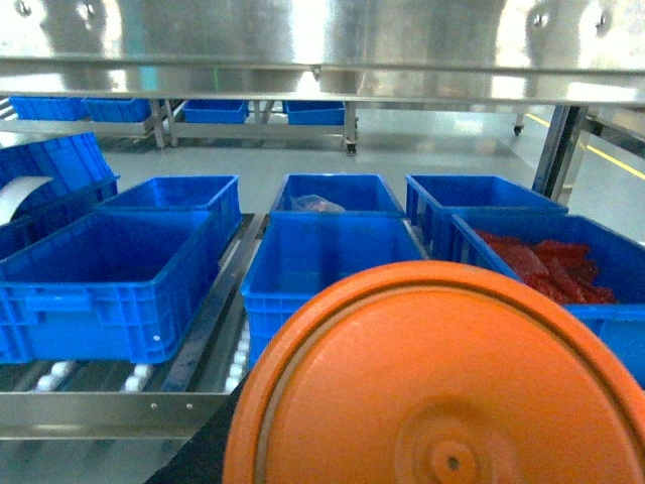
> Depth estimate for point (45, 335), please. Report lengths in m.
0.695 metres
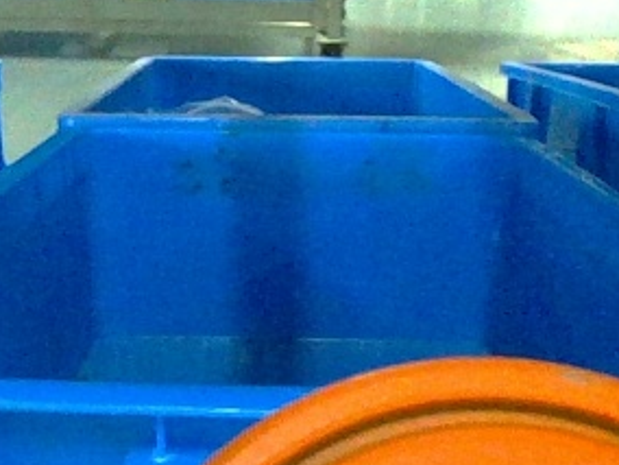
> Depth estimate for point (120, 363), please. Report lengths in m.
0.602 metres
